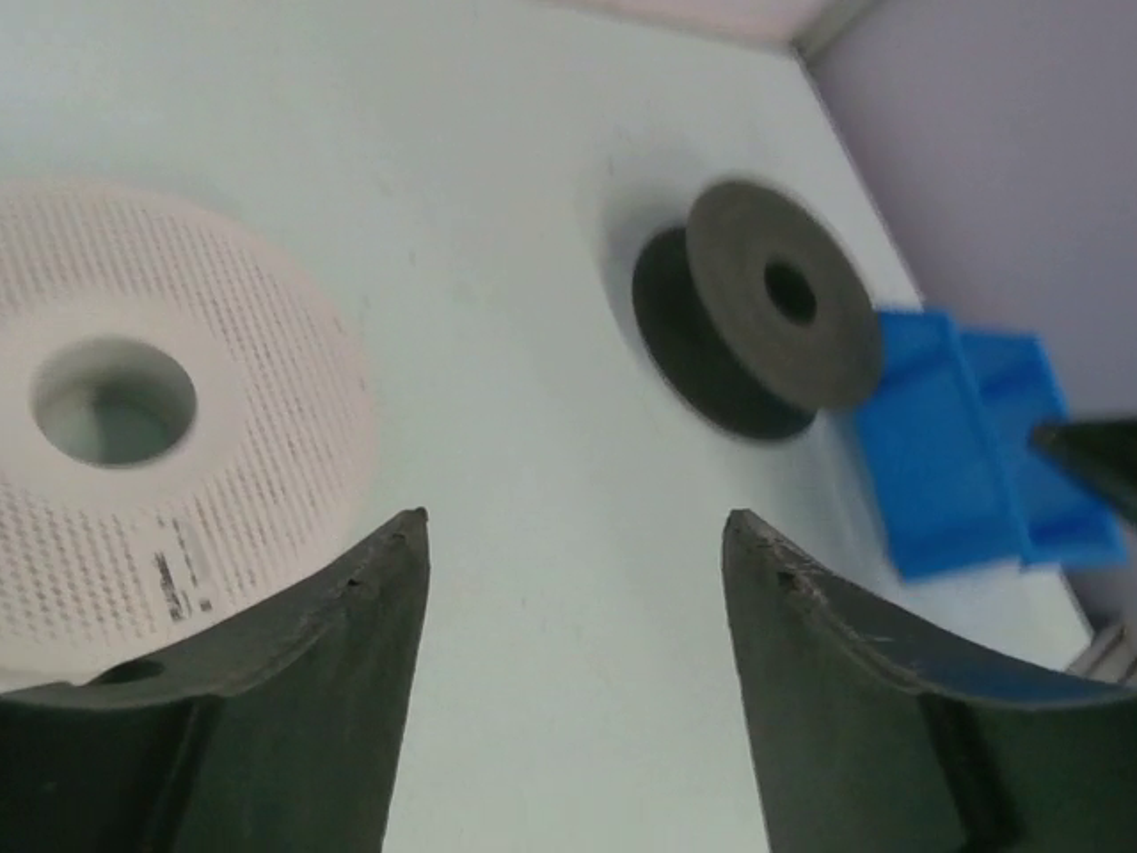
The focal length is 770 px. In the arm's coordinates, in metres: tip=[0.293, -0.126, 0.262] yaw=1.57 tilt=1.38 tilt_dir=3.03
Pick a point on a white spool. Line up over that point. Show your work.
White spool: at (100, 422)
Where the gripper would land: (287, 694)
Error right in the picture ≈ -0.102 m
Error up in the picture ≈ 0.108 m
Picture right, in the arm's axes = (cos(yaw), sin(yaw)) = (cos(1.57), sin(1.57)) = (0.001, 1.000)
Picture up, in the arm's axes = (-sin(yaw), cos(yaw)) = (-1.000, 0.001)
Move = error right × picture right + error up × picture up = -0.102 × (0.001, 1.000) + 0.108 × (-1.000, 0.001) = (-0.108, -0.102) m
Goal = tip + move = (0.293, -0.126) + (-0.108, -0.102) = (0.185, -0.228) m
Distance to move = √((-0.108)² + (-0.102)²) = 0.149 m
Lined up before moving (within 0.02 m)? 0.149 ≥ 0.02, so no
